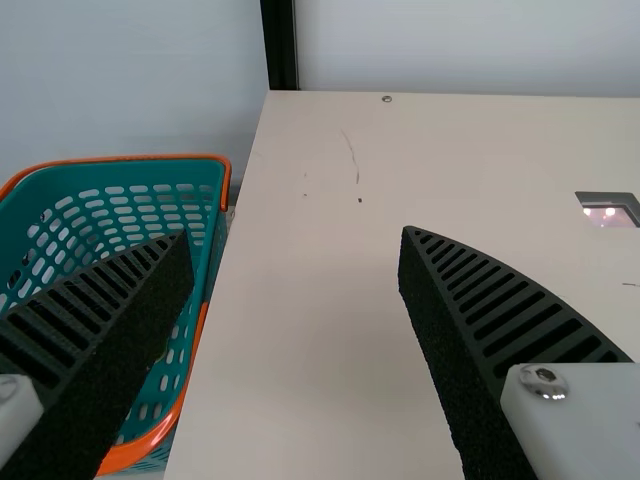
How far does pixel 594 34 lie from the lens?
1.735ft

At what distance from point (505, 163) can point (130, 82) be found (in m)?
0.569

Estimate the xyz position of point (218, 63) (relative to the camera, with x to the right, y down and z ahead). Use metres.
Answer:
(-0.155, -0.260, 0.591)

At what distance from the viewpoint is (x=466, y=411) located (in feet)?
0.273

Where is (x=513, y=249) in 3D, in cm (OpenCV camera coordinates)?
(18.3, 1.5, 36.7)

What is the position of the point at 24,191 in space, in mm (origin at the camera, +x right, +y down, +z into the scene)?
(-373, -53, 487)

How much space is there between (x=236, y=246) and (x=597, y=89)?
58.8 cm

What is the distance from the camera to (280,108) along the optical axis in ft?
1.735

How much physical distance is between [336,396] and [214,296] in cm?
13.1

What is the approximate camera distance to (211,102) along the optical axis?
0.641 meters

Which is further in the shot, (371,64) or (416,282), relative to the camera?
(371,64)

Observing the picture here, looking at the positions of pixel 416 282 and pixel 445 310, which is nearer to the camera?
pixel 445 310

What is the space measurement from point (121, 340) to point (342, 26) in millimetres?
553

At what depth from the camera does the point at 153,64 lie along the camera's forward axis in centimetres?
59.5

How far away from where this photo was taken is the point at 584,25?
1.711 feet

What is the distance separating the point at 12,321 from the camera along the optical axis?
85 millimetres

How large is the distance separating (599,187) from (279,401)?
402 millimetres

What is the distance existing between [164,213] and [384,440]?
0.472 m

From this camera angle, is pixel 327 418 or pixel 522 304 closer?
pixel 522 304

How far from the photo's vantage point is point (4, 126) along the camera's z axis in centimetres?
69.0

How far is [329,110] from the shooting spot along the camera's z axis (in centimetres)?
52.3

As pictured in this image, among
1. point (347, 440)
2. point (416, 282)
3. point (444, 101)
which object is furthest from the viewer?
point (444, 101)

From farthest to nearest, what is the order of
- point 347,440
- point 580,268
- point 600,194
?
point 600,194
point 580,268
point 347,440
